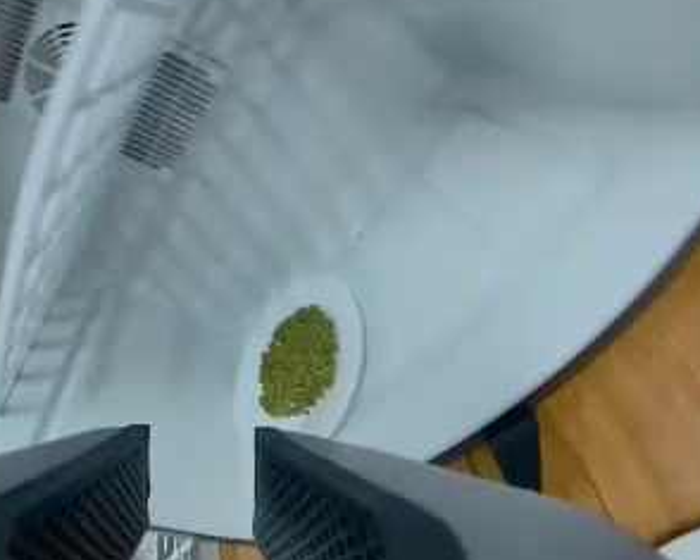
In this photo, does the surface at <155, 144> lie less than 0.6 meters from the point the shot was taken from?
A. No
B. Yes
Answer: B. Yes
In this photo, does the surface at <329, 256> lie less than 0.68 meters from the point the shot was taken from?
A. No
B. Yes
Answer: B. Yes
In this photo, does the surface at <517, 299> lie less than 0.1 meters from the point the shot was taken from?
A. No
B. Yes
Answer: A. No
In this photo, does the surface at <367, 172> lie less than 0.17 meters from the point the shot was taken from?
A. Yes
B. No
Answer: B. No
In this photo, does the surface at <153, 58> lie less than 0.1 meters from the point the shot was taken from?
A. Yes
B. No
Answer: B. No
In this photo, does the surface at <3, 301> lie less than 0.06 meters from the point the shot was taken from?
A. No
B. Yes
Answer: A. No
